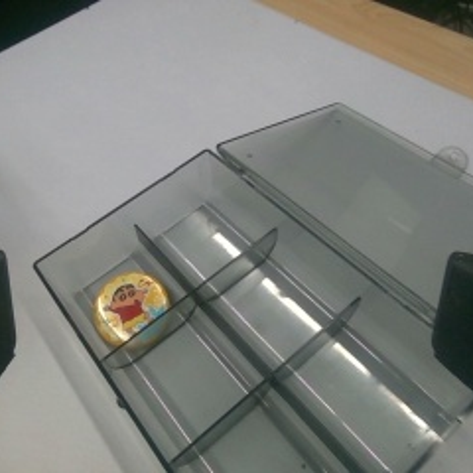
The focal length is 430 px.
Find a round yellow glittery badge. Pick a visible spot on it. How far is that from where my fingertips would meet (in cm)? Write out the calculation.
Where the fingertips would meet: at (209, 261), depth ≈ 11.2 cm
Round yellow glittery badge: at (133, 302), depth ≈ 24.4 cm
Ahead = object depth - fingertip depth = 24.4 - 11.2 = 13.2 cm
Right of the fingertips ≈ -3.3 cm
Down from the fingertips ≈ 3.1 cm
Distance = sqrt(ahead^2 + right^2 + down^2) = sqrt(13.2^2 + (-3.3)^2 + 3.1^2) = 14.0 cm
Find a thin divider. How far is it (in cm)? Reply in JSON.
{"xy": [213, 286], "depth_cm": 23.7}
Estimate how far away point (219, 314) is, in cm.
23.1
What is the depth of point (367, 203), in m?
0.274
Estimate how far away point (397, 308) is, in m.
0.196
